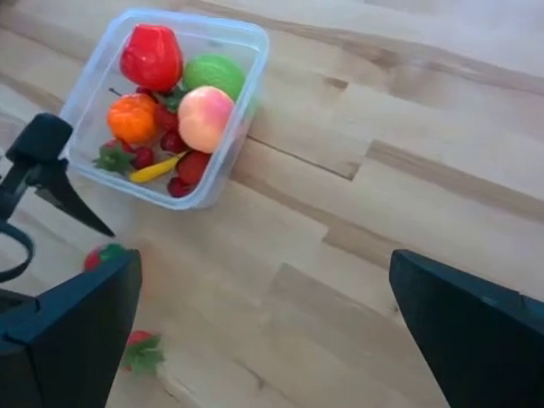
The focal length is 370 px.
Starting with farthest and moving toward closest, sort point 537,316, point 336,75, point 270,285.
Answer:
1. point 336,75
2. point 270,285
3. point 537,316

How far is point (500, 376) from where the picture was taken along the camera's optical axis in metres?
0.07

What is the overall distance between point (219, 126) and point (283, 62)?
0.12m

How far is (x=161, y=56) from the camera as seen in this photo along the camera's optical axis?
32.5cm

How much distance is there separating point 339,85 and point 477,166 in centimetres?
13.7

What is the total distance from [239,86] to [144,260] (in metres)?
0.18

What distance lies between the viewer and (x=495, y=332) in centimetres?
7.5

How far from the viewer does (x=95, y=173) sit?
0.29 m

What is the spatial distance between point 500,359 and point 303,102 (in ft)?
1.01

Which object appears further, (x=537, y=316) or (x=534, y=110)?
(x=534, y=110)

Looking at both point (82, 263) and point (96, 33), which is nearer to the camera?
point (82, 263)

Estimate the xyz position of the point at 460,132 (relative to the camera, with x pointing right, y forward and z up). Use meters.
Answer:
(0.156, 0.318, 0.060)

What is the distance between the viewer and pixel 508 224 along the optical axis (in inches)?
11.43

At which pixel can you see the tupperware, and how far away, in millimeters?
[167,108], 345 millimeters

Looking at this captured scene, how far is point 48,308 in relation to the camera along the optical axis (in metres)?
0.07

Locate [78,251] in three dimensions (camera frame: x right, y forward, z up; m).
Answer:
(-0.194, 0.355, -0.047)

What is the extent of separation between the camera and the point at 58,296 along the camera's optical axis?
7.0cm

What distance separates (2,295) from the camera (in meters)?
0.25
